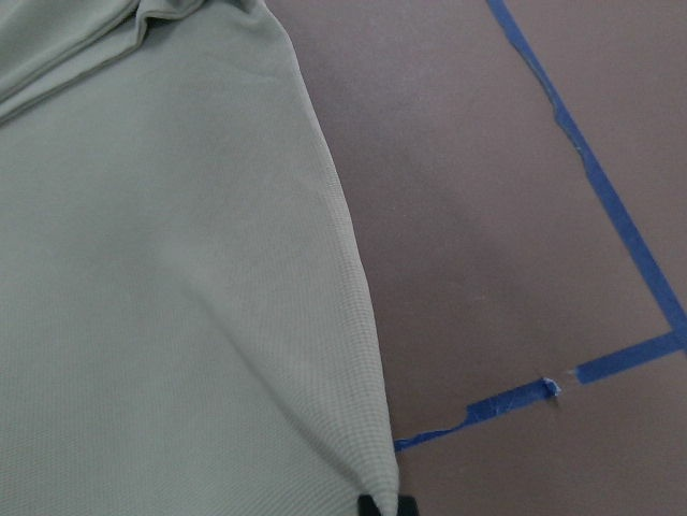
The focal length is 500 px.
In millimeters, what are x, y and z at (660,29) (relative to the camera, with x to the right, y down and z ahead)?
(195, -140, 305)

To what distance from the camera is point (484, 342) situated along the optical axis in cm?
27.1

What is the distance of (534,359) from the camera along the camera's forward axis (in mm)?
263

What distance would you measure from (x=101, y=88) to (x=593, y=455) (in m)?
0.404

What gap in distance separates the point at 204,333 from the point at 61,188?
166mm

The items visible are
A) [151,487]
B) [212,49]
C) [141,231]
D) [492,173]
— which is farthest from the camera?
[212,49]

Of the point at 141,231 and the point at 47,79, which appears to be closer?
the point at 141,231

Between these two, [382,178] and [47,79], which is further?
[47,79]

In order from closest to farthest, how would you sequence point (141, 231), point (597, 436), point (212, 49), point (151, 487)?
1. point (597, 436)
2. point (151, 487)
3. point (141, 231)
4. point (212, 49)

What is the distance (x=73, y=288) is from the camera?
32.9 cm

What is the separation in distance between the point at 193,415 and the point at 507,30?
308 mm

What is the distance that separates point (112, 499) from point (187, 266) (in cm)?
13.7

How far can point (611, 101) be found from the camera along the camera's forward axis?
0.297 metres

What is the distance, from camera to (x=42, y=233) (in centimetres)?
34.7

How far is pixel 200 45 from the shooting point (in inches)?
14.73

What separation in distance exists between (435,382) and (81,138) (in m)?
0.305

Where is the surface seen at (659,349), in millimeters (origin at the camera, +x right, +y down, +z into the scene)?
(161, 48, 253)

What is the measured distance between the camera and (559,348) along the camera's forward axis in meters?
0.262

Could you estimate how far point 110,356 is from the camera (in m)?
0.308

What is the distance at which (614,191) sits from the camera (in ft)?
0.923

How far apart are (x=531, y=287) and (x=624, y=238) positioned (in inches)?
2.25

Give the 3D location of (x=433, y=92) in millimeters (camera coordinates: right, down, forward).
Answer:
(57, -106, 323)

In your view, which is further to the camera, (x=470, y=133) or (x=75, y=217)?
(x=75, y=217)
